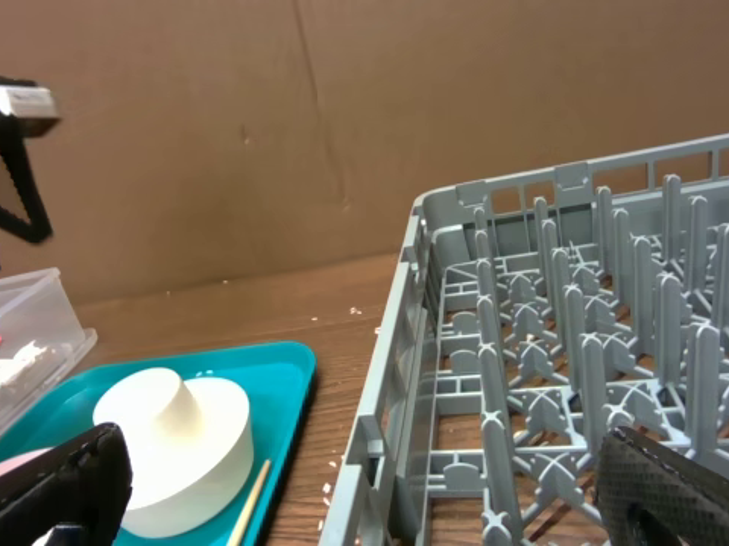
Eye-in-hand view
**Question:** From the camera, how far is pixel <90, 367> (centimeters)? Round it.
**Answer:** I'd estimate 58 cm.

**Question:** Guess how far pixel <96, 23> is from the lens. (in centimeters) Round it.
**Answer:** Roughly 57 cm.

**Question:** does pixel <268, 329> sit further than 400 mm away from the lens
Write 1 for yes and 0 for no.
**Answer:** 1

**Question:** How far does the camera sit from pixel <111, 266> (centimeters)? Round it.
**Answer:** The depth is 74 cm.

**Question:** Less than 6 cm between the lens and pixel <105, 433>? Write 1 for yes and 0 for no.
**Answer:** 0

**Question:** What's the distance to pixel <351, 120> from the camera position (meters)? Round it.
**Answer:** That's 0.58 m.

